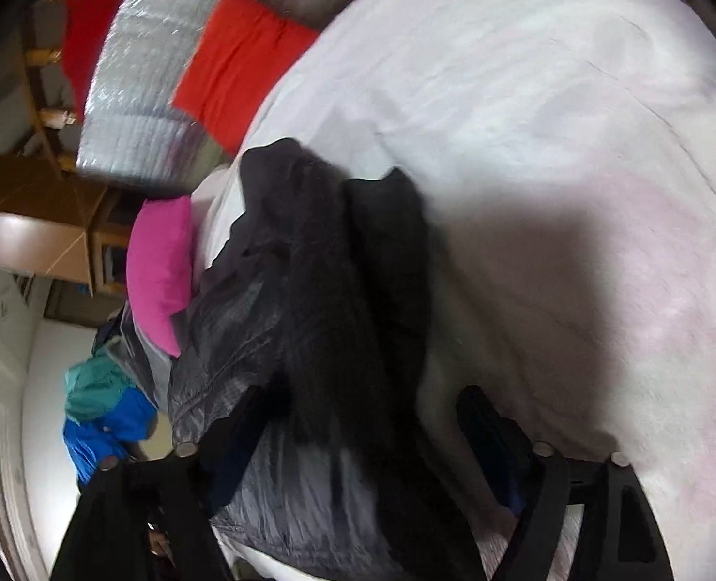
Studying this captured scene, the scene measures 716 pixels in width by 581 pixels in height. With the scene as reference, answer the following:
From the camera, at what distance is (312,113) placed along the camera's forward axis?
28.9 centimetres

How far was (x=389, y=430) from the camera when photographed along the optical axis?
0.089 meters

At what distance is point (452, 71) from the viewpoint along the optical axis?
13.5 centimetres

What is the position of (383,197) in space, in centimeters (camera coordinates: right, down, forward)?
(1.3, -4.6, 14.3)

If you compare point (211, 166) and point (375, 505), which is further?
point (211, 166)

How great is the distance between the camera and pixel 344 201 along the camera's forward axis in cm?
15.3

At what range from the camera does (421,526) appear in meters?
0.068

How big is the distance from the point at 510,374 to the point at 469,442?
0.090ft

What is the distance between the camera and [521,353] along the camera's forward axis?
89mm

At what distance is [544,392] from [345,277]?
0.088 meters

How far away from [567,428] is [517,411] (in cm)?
2.0

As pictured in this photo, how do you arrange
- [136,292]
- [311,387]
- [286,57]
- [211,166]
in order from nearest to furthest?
1. [311,387]
2. [286,57]
3. [136,292]
4. [211,166]

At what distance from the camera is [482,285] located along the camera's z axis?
0.107 metres

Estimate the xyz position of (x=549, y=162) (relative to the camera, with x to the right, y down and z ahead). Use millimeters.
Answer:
(73, -50, 89)

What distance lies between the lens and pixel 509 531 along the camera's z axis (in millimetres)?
70

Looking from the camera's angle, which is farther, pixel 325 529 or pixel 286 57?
pixel 286 57

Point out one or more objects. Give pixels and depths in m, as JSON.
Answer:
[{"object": "jacket", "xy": [306, 316], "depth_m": 0.115}]
